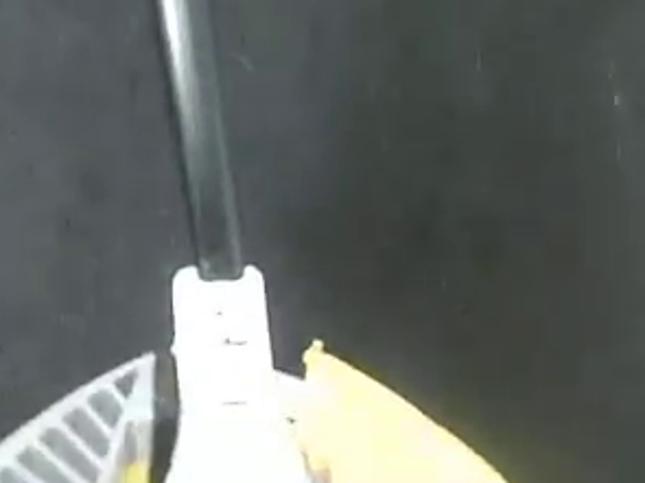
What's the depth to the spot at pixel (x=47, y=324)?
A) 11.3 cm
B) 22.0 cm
B)
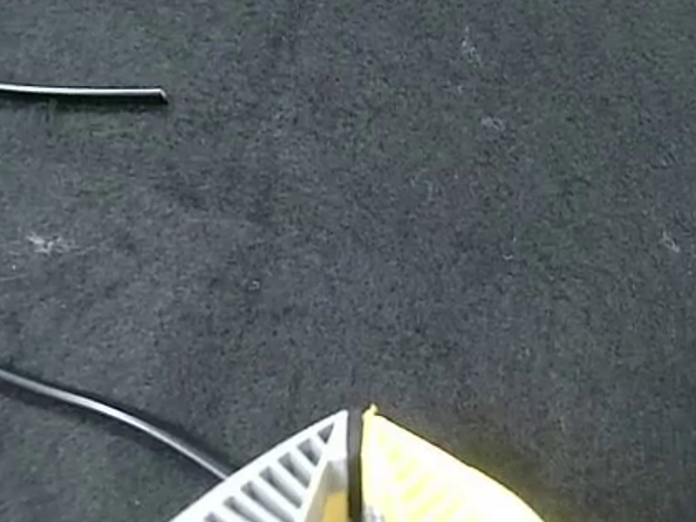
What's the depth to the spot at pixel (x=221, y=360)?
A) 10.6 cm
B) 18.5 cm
B)
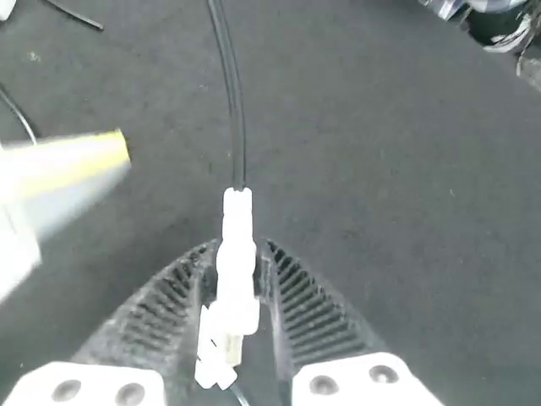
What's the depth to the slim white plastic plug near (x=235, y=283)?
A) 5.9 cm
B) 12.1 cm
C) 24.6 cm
B)
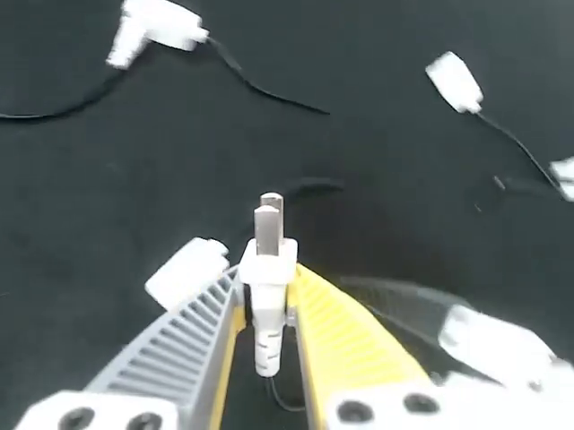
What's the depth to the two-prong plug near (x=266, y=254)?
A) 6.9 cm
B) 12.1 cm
B)
